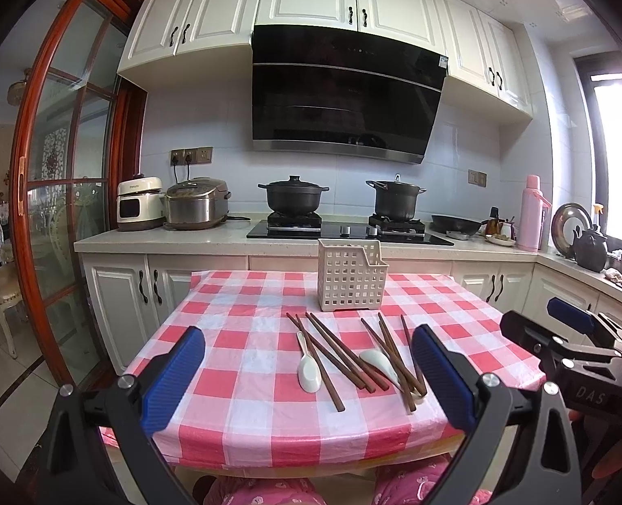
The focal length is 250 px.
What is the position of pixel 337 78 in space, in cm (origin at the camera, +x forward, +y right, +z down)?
(92.1, 12.0, -77.9)

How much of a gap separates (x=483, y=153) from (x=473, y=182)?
9.27 inches

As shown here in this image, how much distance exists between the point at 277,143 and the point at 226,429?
117.8 centimetres

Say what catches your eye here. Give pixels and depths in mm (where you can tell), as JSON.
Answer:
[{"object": "pink thermos", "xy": [531, 214]}, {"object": "kitchen counter", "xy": [146, 239], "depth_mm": 777}, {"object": "wood-framed glass door", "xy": [65, 194]}, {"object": "white lattice utensil basket", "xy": [350, 275], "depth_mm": 523}, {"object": "red-and-white checked table", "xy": [236, 300], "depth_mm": 577}, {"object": "rice cooker", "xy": [195, 206], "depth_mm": 922}]

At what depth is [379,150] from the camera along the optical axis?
3.901 feet

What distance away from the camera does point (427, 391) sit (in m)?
0.292

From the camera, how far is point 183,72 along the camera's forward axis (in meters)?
0.944

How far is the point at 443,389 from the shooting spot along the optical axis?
0.259 ft

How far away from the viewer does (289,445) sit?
21.8cm

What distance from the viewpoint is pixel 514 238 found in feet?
3.574

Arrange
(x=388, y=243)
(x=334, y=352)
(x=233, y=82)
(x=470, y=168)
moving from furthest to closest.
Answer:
(x=470, y=168) → (x=233, y=82) → (x=388, y=243) → (x=334, y=352)

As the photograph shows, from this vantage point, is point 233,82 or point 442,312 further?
point 233,82

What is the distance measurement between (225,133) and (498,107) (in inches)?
63.70

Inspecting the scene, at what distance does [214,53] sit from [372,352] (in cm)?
127.1

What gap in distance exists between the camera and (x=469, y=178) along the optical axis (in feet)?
4.449

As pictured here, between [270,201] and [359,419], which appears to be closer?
[359,419]

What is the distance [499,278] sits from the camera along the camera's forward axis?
893mm

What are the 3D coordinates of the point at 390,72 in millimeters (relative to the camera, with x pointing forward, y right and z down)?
(887, 363, -823)
